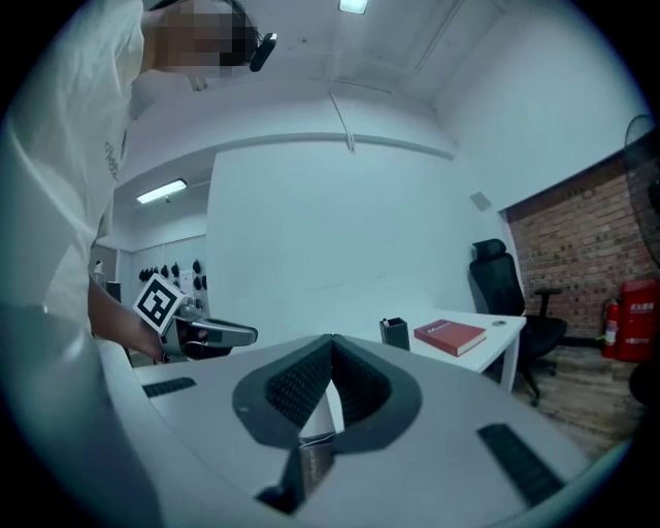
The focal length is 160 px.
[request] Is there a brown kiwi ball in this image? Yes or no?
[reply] No
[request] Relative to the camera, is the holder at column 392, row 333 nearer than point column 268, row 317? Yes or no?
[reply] Yes
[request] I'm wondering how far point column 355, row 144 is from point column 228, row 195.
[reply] About 1007 millimetres
